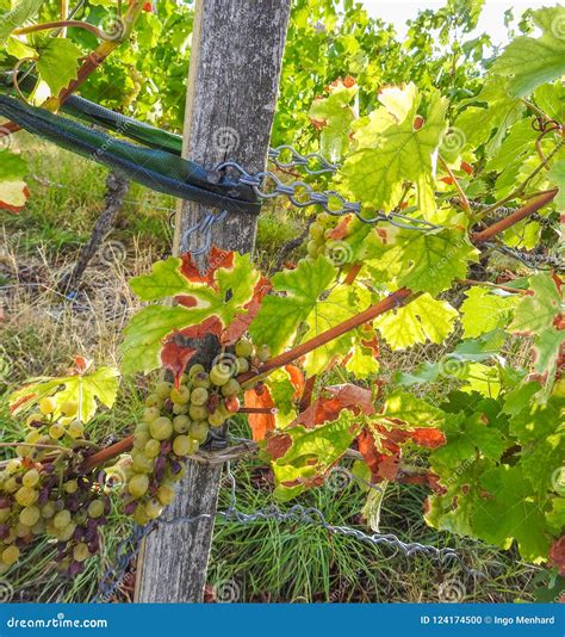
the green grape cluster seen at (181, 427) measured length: 16.3 centimeters
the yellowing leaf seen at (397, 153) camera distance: 75.1 centimeters
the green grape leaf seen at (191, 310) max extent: 12.2 centimeters
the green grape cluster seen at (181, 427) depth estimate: 78.9 centimeters
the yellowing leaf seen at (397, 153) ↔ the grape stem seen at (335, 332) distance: 15.0 centimeters
